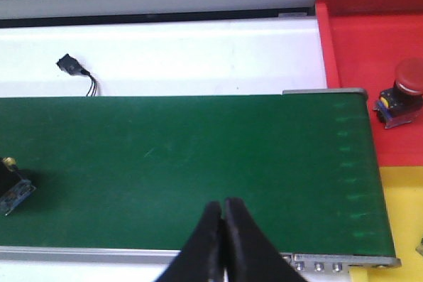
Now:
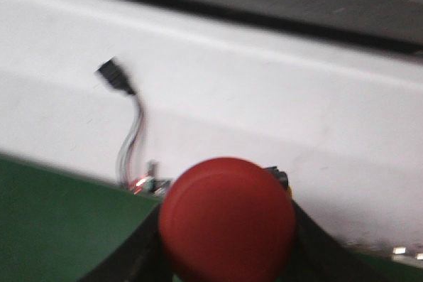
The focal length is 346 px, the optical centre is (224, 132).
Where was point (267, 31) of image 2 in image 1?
[179, 21]
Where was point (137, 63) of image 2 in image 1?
[87, 57]
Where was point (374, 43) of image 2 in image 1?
[251, 14]
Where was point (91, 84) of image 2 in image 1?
[53, 76]
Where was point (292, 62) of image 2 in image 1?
[199, 35]
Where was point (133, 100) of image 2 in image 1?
[87, 79]
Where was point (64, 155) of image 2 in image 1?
hidden
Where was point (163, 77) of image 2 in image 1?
[108, 61]
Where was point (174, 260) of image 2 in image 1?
on the gripper
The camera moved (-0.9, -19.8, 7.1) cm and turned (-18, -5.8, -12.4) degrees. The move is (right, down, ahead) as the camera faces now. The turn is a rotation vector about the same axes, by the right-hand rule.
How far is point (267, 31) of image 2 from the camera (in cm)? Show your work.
In image 1: (179, 21)
Lens distortion: small
Without the rotation = (179, 21) rotated by (18, 5.8, 12.4) degrees = (252, -120)
Parallax in y = -120 - 31 = -151 px
Pixels from centre = -120 - 132 = -252 px
Depth = (focal length * move down - pixels from centre * move ahead) / parallax = (346 * (-19.8) - (-252) * 7.1) / (-151) = (-6850.8 - (-1789.2)) / (-151) = -5061.6 / (-151) = 33.5 cm
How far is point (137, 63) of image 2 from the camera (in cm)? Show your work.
In image 1: (87, 57)
Lens distortion: small
Without the rotation = (87, 57) rotated by (18, 5.8, 12.4) degrees = (143, -93)
Parallax in y = -93 - 63 = -156 px
Pixels from centre = -93 - 132 = -225 px
Depth = (focal length * move down - pixels from centre * move ahead) / parallax = (346 * (-19.8) - (-225) * 7.1) / (-156) = (-6850.8 - (-1597.5)) / (-156) = -5253.3 / (-156) = 33.7 cm
